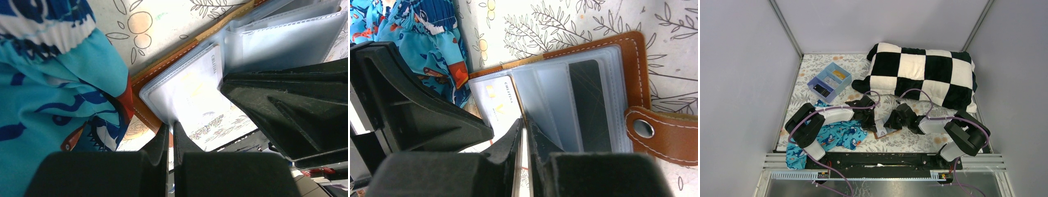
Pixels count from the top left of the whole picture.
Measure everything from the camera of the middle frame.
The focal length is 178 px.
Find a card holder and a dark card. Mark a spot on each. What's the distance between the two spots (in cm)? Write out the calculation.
Card holder: pixel (633, 61), depth ~ 9.0 cm
Dark card: pixel (590, 107), depth ~ 11.0 cm
Offset across the image ~ 2.8 cm
Depth offset = 11.0 - 9.0 = 2.0 cm
Total distance = sqrt(offset across the image**2 + depth offset**2) = sqrt(2.8**2 + 2.0**2) = 3.4 cm
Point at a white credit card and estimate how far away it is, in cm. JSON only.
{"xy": [499, 100], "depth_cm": 16.1}
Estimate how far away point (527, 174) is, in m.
0.18
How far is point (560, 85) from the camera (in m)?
0.12
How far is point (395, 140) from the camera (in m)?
0.13
